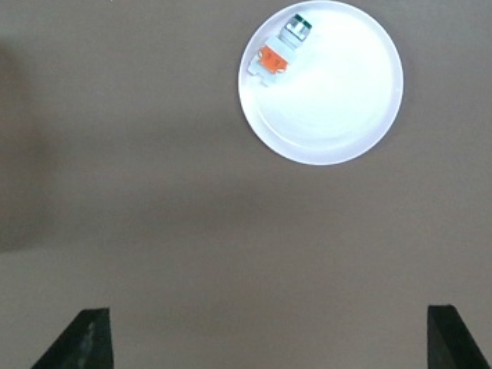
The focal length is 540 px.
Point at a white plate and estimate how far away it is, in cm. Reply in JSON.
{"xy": [334, 104], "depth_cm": 61.9}
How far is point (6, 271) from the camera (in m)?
0.650
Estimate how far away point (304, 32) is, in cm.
58.6
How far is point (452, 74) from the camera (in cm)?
61.4
